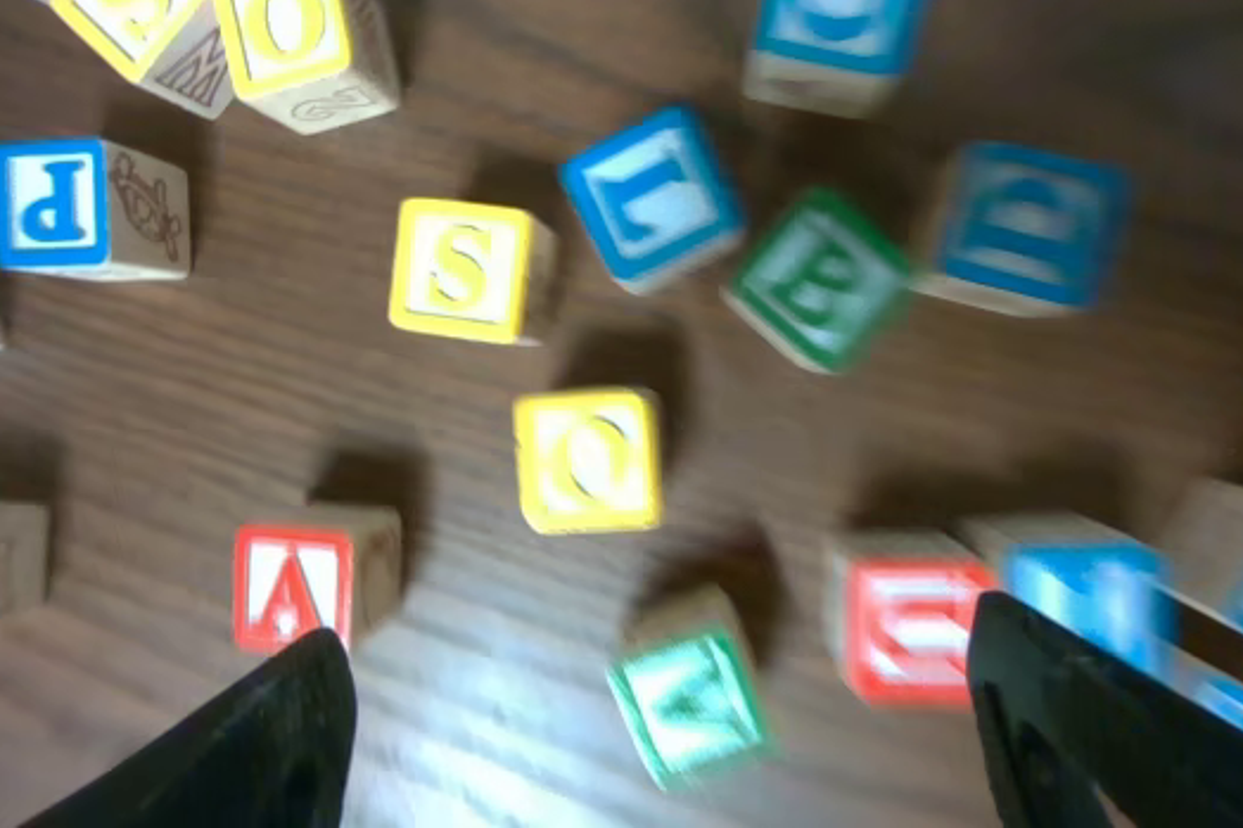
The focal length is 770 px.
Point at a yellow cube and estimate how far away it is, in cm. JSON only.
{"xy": [587, 432], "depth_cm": 17.2}
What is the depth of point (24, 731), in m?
0.22
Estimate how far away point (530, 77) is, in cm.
20.0
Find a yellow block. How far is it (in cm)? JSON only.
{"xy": [129, 10], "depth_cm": 17.8}
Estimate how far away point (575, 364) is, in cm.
20.2
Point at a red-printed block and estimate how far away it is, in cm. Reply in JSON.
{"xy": [914, 599], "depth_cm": 16.6}
